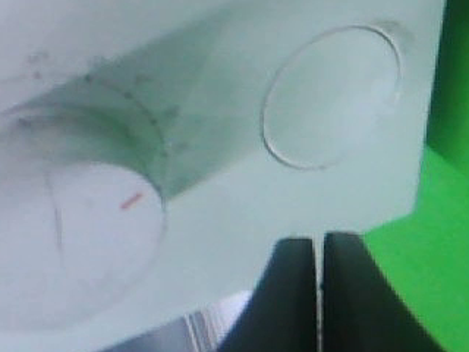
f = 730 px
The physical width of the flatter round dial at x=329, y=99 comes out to 3.3 cm.
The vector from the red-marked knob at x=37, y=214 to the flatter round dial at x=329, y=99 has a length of 6.1 cm.
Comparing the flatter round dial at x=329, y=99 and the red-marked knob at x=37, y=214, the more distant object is the flatter round dial.
